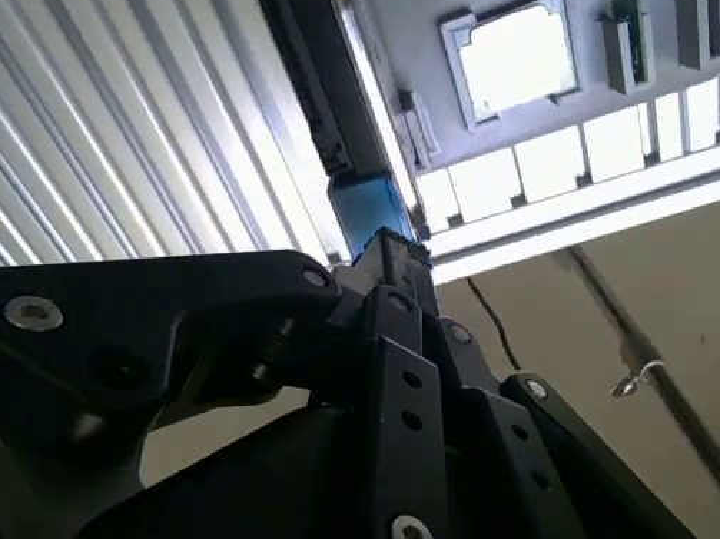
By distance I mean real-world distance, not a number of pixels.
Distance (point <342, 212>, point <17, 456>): 5 in.
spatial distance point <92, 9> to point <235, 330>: 10 in.
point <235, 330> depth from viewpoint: 4 in.
